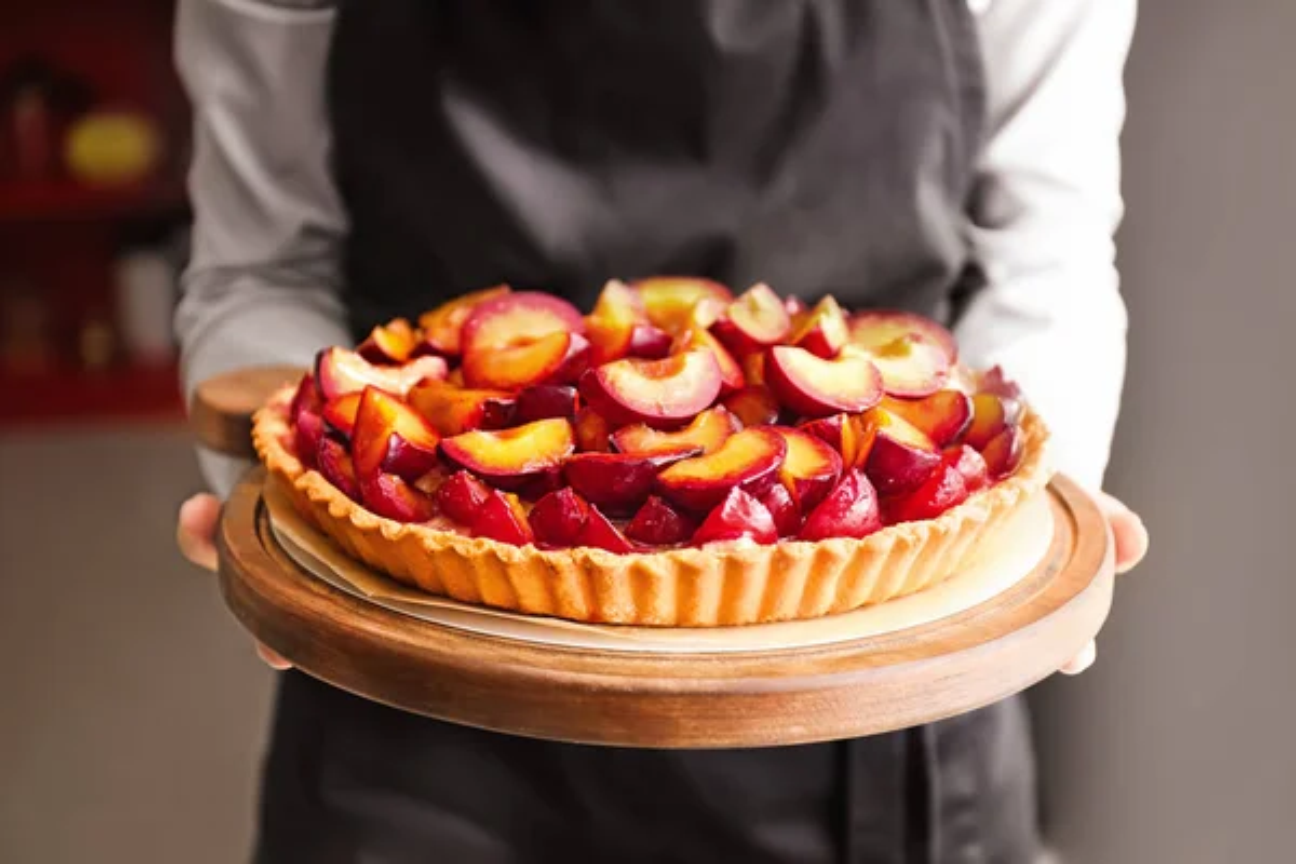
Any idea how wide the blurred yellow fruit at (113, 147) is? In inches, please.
2.6 inches.
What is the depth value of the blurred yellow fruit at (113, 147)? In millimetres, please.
2117 millimetres.
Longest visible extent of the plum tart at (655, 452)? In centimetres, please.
25.5 centimetres.
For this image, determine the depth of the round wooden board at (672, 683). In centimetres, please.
67.3 centimetres.
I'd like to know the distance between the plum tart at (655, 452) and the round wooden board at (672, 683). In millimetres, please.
86 millimetres.
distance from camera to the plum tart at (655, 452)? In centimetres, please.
72.5 centimetres.
